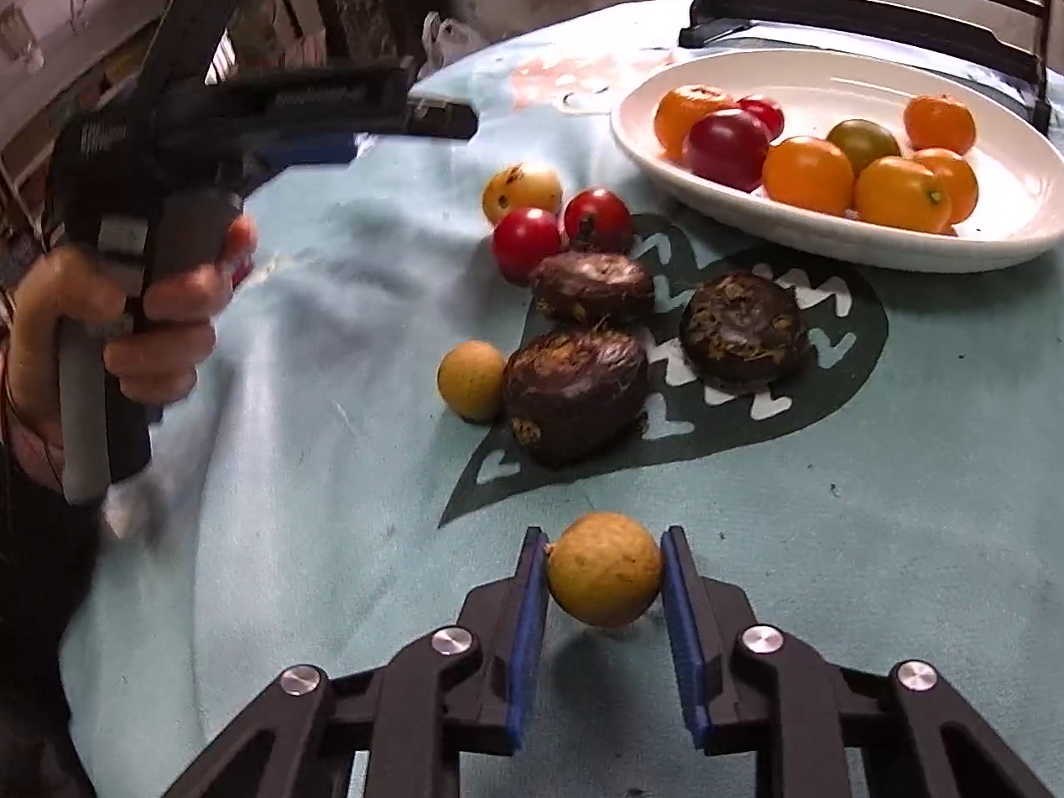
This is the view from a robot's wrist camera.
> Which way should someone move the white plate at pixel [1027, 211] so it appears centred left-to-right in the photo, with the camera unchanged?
Left
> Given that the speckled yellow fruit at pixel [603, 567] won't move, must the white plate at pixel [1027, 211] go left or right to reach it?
Left
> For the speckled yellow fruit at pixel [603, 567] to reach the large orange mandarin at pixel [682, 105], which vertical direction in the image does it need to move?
Up
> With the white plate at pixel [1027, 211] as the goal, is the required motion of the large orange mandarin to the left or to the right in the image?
Right
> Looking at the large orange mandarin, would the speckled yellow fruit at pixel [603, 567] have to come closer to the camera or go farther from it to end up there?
Farther
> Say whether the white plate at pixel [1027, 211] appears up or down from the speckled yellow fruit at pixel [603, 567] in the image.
Up
